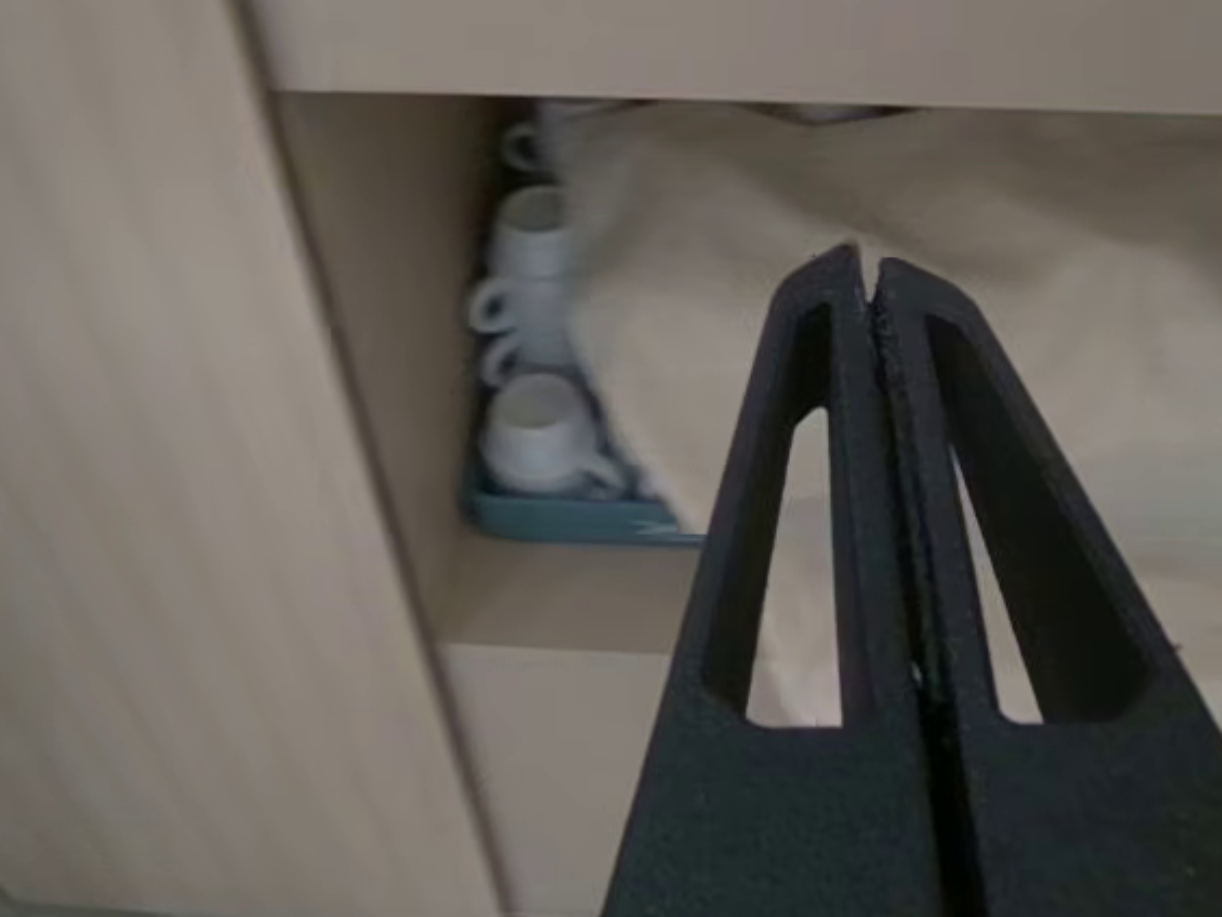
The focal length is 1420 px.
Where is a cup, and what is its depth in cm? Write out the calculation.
Position in the image: (539, 444)
Opposite edges: (552, 494), (556, 376)
Size in the image = √((556 - 552)² + (494 - 376)²) = 118 px
Real size ≈ 7.4 cm
Depth = focal length · real size / size in the image = 1420 · 7.4 / 118 = 89.1 cm
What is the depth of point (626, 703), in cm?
87.9
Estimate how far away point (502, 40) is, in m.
0.56
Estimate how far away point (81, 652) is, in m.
0.86
